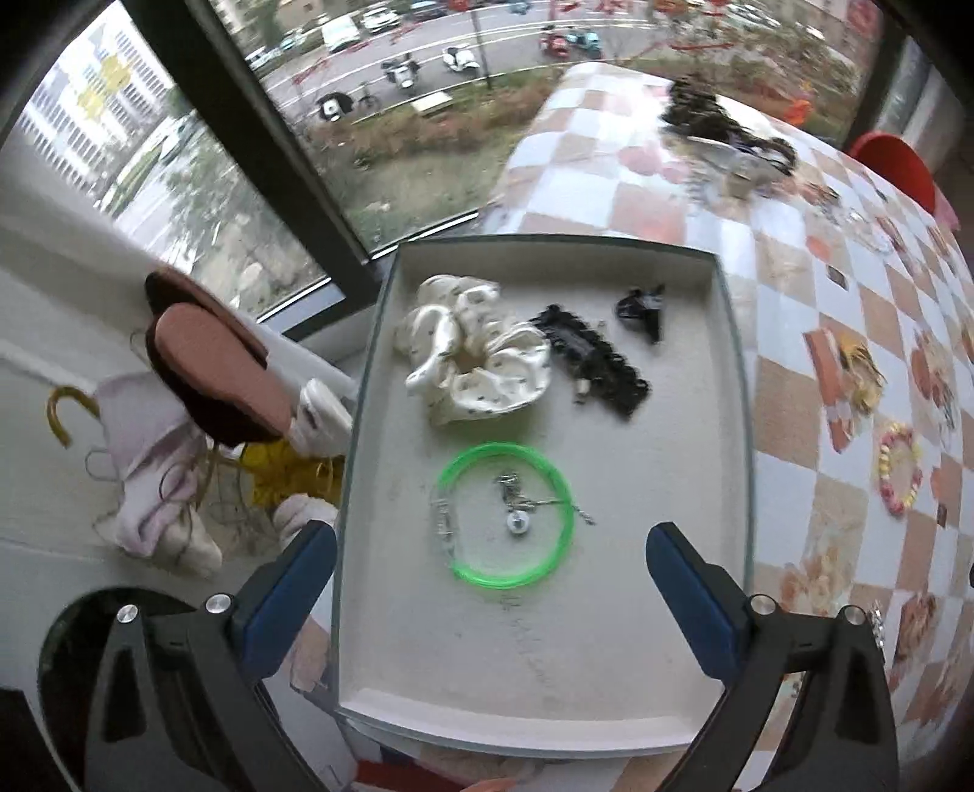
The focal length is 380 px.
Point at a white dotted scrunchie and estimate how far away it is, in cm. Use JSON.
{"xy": [461, 314], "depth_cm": 20.0}
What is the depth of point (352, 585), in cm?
18.6
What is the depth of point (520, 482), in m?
0.204
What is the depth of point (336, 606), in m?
0.170
